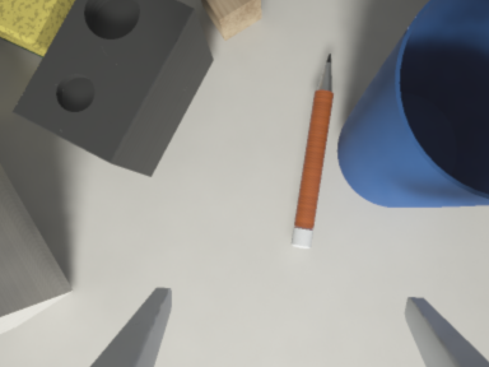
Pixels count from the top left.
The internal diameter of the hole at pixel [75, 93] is 16 millimeters.
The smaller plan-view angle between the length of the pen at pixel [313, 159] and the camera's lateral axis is 81°.
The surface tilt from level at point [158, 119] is 90°.
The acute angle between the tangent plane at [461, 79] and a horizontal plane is 89°.
